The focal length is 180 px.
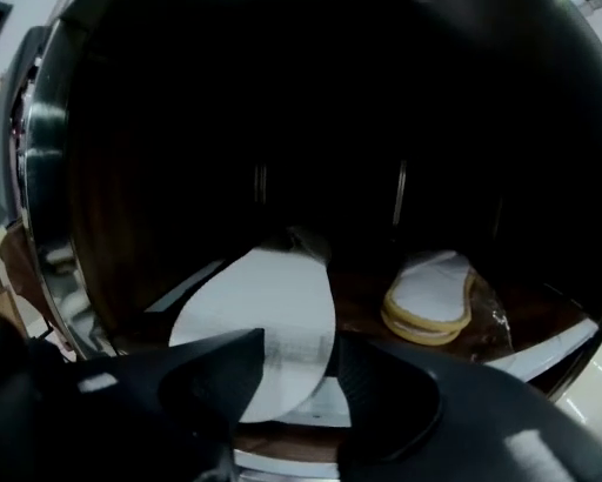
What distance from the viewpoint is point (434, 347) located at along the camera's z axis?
116mm

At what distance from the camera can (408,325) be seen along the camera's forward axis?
129mm

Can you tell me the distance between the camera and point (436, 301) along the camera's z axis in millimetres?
132

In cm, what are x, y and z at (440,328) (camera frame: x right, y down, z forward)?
(11.1, 7.0, 11.2)

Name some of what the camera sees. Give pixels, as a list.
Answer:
- white slipper (263, 322)

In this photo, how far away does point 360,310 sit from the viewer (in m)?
0.167

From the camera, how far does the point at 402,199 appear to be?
0.391 m

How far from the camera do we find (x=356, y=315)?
0.526 feet

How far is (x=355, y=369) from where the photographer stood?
0.069 metres

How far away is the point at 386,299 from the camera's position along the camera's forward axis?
0.159 metres

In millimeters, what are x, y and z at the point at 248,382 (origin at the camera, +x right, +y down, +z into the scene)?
(-25, 68, 71)
